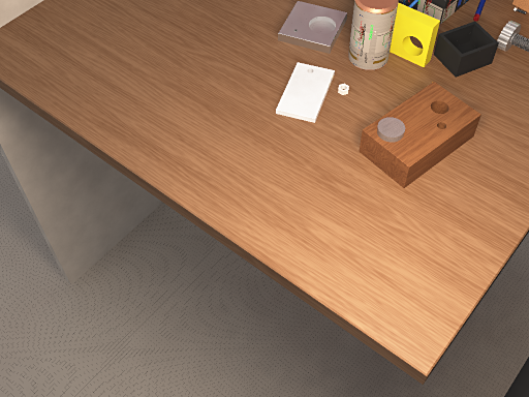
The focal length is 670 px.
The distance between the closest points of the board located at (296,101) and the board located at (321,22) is 0.05 m.
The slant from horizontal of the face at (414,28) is 90°.
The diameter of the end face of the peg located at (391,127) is 0.04 m.
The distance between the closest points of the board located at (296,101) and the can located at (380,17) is 0.04 m.
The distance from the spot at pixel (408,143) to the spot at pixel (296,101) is 0.20 m.
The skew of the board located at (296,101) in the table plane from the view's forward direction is 20°.
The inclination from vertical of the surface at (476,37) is 1°.
